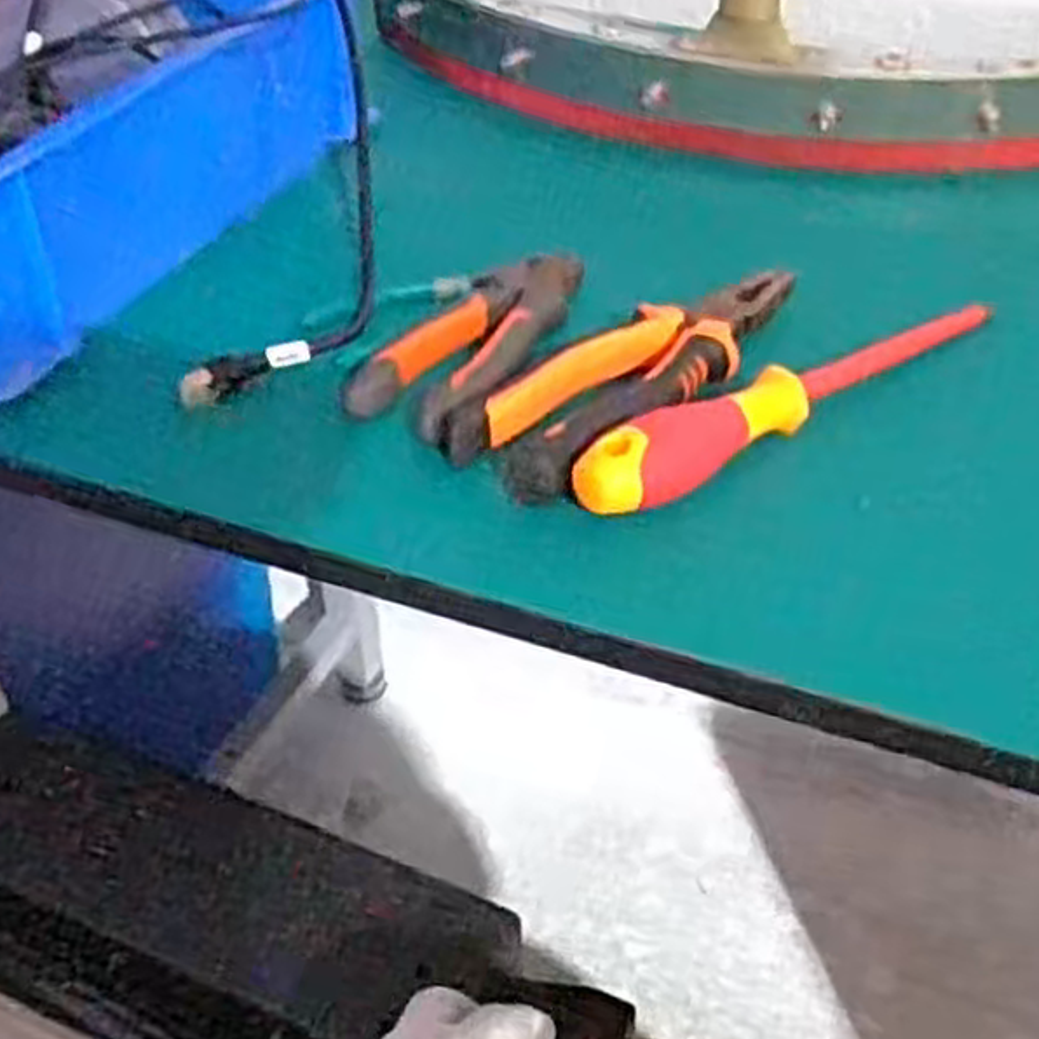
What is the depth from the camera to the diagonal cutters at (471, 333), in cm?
55.6
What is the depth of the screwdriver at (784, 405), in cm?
53.0
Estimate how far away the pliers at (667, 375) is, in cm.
54.2
